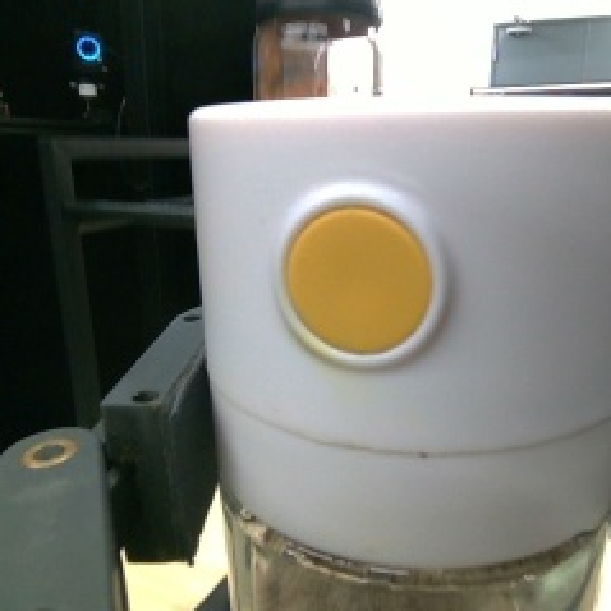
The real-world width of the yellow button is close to 0.6 inches.
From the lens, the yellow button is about 2.3 inches away.
